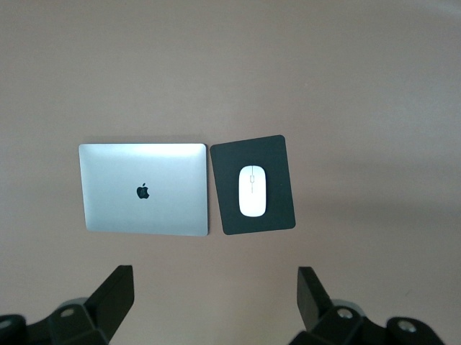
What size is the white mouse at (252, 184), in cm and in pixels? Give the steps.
True size ~ 11.1 cm
Edge pixels: (252, 165), (252, 216)
Size in the image = 216 - 165 = 51 px
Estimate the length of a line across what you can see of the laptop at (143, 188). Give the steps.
True size ~ 21.0 cm
Edge pixels: (143, 144), (143, 233)
Size in the image = 233 - 144 = 89 px
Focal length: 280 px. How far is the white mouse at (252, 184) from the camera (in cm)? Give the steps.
Depth = focal length * true size / size in the image = 280 * 11.1 / 51 = 60.9 cm
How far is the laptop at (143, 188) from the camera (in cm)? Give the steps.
Depth = focal length * true size / size in the image = 280 * 21.0 / 89 = 66.1 cm
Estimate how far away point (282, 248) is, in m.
0.63
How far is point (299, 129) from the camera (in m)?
0.59
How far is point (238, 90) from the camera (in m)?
0.59
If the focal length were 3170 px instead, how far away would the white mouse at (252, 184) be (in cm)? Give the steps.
Depth = focal length * true size / size in the image = 3170 * 11.1 / 51 = 689.9 cm
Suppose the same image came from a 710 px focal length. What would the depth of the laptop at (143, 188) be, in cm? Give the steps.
Depth = focal length * true size / size in the image = 710 * 21.0 / 89 = 167.5 cm
